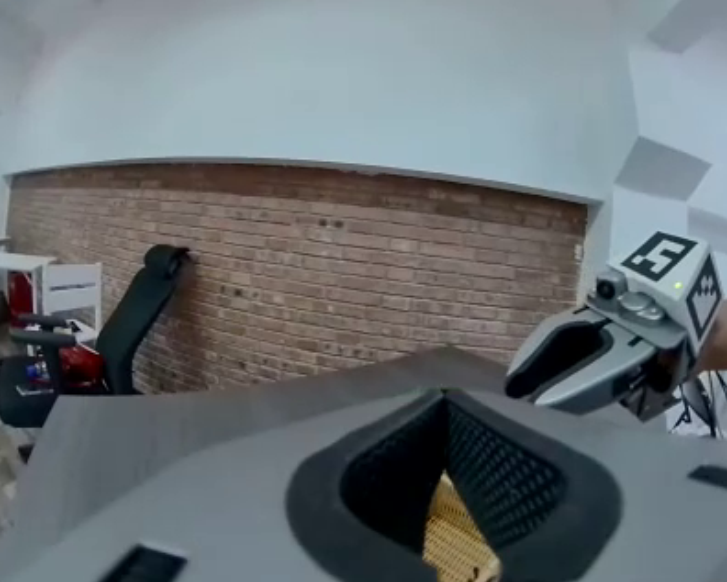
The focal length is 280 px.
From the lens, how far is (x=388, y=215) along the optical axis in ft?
3.647

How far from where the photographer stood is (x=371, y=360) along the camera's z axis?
1.209m

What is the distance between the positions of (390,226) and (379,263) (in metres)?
0.158

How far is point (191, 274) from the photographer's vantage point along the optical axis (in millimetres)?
1386

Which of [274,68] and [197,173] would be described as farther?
[197,173]

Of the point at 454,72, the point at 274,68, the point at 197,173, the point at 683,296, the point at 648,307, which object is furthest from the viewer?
the point at 197,173

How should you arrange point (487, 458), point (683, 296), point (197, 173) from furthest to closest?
1. point (197, 173)
2. point (683, 296)
3. point (487, 458)

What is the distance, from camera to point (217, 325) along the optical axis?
4.531ft

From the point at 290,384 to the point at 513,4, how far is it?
1.695 meters

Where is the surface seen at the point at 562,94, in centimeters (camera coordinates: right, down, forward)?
(75.2, -77.9, 73.7)

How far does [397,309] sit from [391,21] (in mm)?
1257

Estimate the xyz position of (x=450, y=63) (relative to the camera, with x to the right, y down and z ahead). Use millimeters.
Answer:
(298, -898, 837)

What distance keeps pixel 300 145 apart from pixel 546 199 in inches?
40.85

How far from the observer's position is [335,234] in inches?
46.26

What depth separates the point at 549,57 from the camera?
2.368 ft

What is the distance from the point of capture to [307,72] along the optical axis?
3.231 ft

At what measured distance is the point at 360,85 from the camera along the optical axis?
93.7cm

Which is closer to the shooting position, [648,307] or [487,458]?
[487,458]

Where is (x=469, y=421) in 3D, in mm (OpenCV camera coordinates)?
(36, 49, 93)

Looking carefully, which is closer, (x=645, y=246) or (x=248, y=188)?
(x=645, y=246)

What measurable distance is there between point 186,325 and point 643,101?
224.6 cm

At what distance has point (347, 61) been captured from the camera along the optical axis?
3.075ft

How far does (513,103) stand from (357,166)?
0.659 m
